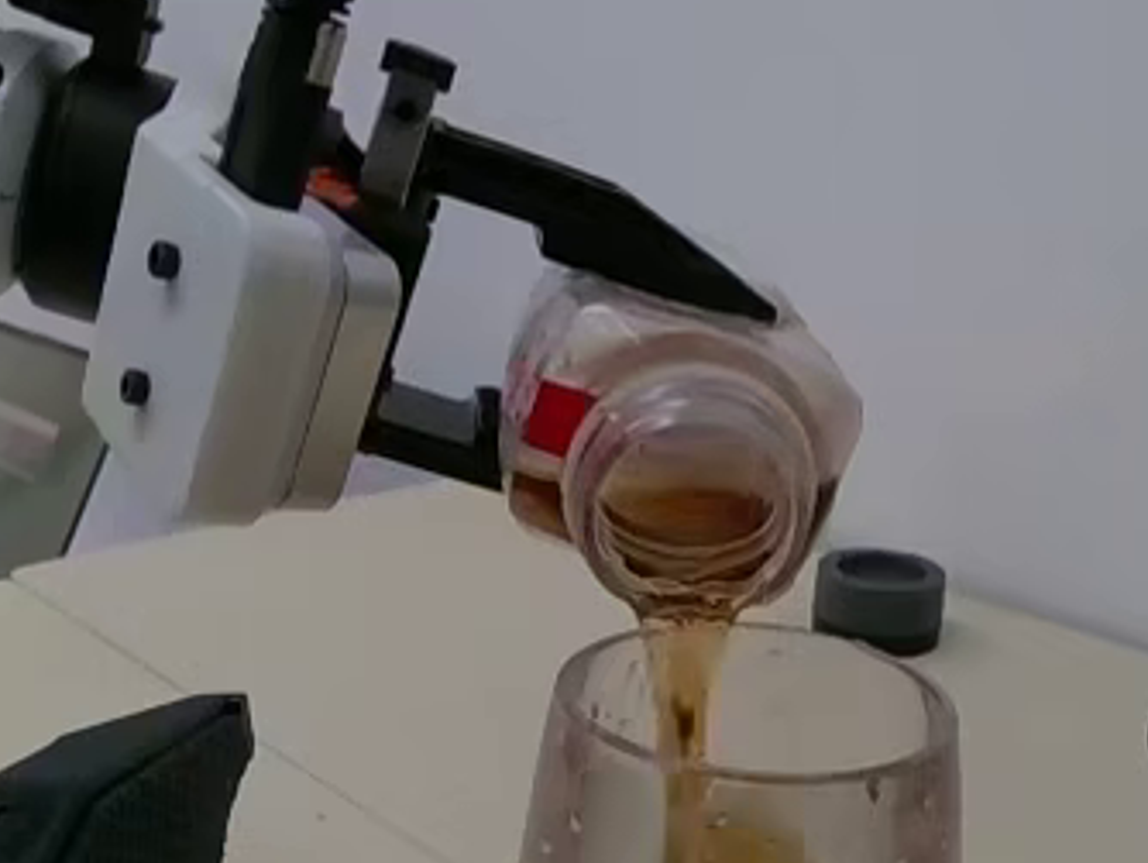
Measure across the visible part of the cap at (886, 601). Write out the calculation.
Physical size ≈ 6.1 cm
Edge pixels: (814, 593), (944, 609)
Size in the image = √((944 − 814)² + (609 − 593)²) = 131 px
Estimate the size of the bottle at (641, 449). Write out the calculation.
Physical size ≈ 5.6 cm
Edge pixels: (502, 430), (835, 477)
Size in the image = √((835 − 502)² + (477 − 430)²) = 336 px
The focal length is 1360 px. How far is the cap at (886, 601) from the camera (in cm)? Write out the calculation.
Depth = focal length × physical size ÷ size in the image = 1360 × 6.1 ÷ 131 = 63.3 cm
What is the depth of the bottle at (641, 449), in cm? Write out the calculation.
Depth = focal length × physical size ÷ size in the image = 1360 × 5.6 ÷ 336 = 22.7 cm
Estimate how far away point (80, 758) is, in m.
0.082
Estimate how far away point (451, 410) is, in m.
0.275
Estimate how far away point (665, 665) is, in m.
0.226
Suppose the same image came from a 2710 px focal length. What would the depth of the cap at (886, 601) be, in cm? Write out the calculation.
Depth = focal length × physical size ÷ size in the image = 2710 × 6.1 ÷ 131 = 126.2 cm
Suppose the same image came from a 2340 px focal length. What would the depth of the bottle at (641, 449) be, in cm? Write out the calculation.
Depth = focal length × physical size ÷ size in the image = 2340 × 5.6 ÷ 336 = 39.0 cm
